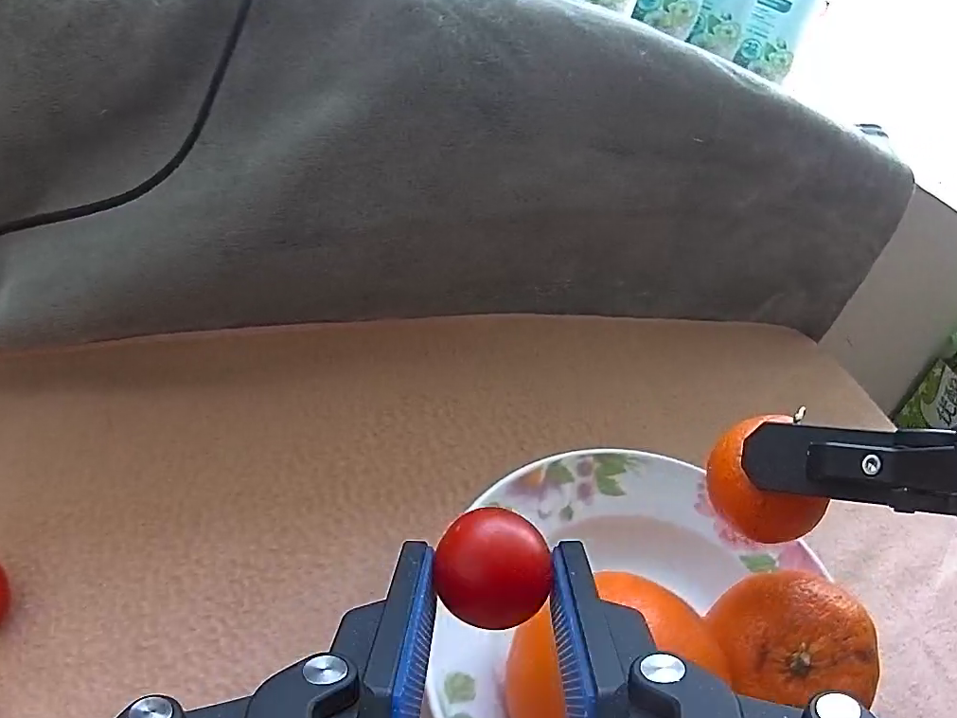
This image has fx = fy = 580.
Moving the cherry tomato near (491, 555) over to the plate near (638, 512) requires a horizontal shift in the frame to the right.
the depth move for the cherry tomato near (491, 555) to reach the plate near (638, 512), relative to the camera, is farther
